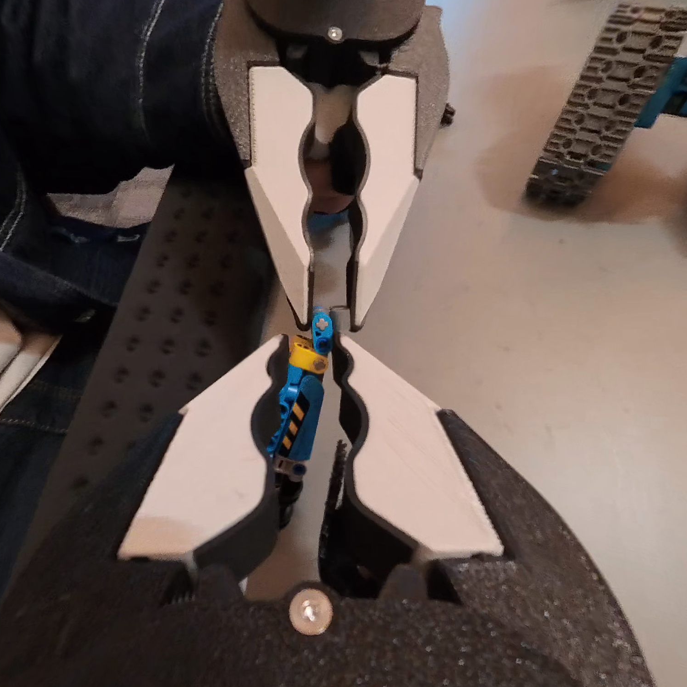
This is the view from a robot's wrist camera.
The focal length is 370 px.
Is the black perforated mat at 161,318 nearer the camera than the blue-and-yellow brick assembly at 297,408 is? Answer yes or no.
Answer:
no
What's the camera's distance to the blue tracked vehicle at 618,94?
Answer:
about 231 millimetres
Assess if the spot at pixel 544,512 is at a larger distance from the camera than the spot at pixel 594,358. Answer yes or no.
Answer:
no
